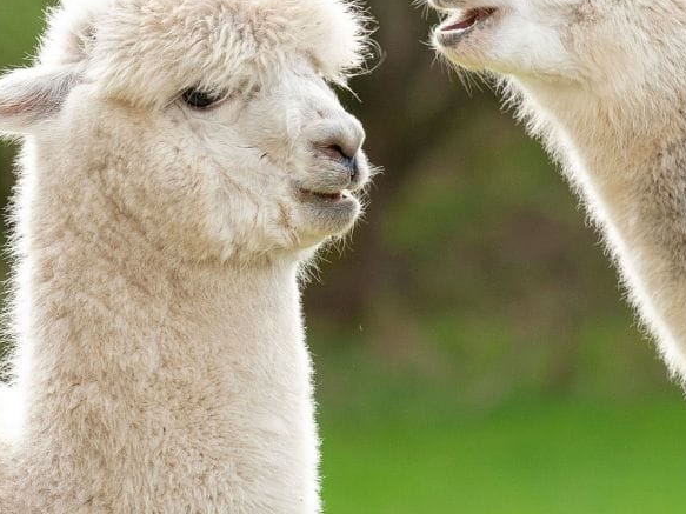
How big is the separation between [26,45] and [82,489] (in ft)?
85.3

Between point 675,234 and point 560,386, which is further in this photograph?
point 560,386

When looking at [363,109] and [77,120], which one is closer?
[77,120]

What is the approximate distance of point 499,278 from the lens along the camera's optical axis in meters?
49.0

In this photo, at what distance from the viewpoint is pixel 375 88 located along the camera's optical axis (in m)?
44.0

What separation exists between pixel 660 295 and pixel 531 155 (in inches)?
1527

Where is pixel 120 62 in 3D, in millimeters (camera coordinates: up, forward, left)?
(407, 8191, 466)

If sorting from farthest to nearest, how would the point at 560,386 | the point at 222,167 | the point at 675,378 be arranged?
the point at 560,386
the point at 675,378
the point at 222,167

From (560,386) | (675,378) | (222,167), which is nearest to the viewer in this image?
(222,167)

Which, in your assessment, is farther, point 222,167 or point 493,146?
point 493,146

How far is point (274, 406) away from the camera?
820 cm

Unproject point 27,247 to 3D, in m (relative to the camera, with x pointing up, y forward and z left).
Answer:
(0.02, 8.38, 0.67)

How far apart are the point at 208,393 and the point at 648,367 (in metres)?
37.0

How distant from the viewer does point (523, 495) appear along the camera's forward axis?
3469 centimetres

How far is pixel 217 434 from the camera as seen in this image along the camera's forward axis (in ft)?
26.7

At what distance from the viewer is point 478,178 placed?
49.9 meters

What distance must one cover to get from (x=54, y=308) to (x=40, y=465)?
336mm

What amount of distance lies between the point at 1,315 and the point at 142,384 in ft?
3.29

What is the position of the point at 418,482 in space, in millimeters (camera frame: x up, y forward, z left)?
(-2052, 35498, -684)

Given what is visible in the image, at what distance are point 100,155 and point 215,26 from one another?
1.21ft

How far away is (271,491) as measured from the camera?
8094 mm

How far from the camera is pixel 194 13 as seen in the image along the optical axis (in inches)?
327

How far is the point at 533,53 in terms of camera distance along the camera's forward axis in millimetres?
9071
